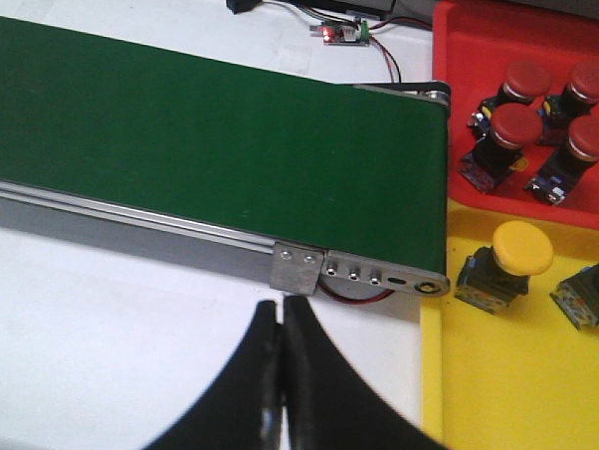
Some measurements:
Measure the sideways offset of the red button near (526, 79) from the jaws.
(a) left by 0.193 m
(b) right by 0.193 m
(b) right by 0.193 m
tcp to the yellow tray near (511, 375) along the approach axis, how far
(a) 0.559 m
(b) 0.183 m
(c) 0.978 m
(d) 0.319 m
(b) 0.183 m
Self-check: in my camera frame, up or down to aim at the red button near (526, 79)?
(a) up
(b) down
(a) up
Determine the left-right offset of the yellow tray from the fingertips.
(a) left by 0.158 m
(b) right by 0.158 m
(b) right by 0.158 m
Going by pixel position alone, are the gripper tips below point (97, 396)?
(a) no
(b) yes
(a) no
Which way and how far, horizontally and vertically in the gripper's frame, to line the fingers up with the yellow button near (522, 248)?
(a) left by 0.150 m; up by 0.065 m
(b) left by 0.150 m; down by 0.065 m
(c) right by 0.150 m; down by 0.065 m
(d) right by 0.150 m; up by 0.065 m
(c) right by 0.150 m; down by 0.065 m
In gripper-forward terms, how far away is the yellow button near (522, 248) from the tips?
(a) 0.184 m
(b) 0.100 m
(a) 0.184 m
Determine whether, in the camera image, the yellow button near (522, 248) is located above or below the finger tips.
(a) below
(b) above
(b) above
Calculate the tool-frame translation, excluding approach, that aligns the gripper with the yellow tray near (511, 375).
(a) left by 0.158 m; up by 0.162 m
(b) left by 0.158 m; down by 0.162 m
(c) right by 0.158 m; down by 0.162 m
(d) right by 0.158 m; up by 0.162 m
(c) right by 0.158 m; down by 0.162 m
